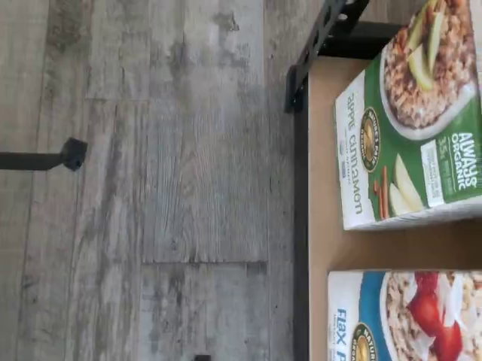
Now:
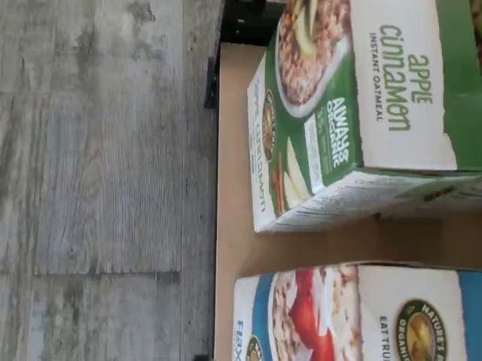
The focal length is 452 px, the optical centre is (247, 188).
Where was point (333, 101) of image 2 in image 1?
[459, 134]
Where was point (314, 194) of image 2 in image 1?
[430, 207]
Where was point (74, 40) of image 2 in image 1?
[167, 49]
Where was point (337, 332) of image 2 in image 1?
[467, 324]
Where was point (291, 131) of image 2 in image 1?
[402, 149]
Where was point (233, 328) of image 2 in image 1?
[331, 314]
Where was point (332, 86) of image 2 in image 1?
[458, 122]
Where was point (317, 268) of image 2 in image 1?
[443, 273]
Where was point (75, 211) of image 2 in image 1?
[175, 207]
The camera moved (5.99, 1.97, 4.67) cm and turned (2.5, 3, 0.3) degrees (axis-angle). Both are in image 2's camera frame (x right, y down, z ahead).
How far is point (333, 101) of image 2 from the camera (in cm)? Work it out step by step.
Same point in image 1: (459, 134)
Lens distortion: small
Corrected for the turn = (459, 134) rotated by (-2.5, -3, -0.3) degrees = (430, 154)
Disparity in x = 430 - 333 = 97 px
Pixels from centre = 430 - 247 = 183 px
Depth = (focal length * move right - pixels from centre * move ahead) / disparity = (452 * 5.99 - 183 * 4.67) / 97 = (2707.48 - 854.61) / 97 = 1852.87 / 97 = 19.1 cm
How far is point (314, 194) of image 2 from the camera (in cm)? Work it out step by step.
Same point in image 1: (430, 207)
Lens distortion: small
Corrected for the turn = (430, 207) rotated by (-2.5, -3, -0.3) degrees = (404, 225)
Disparity in x = 404 - 314 = 90 px
Pixels from centre = 404 - 247 = 157 px
Depth = (focal length * move right - pixels from centre * move ahead) / disparity = (452 * 5.99 - 157 * 4.67) / 90 = (2707.48 - 733.19) / 90 = 1974.29 / 90 = 21.9 cm
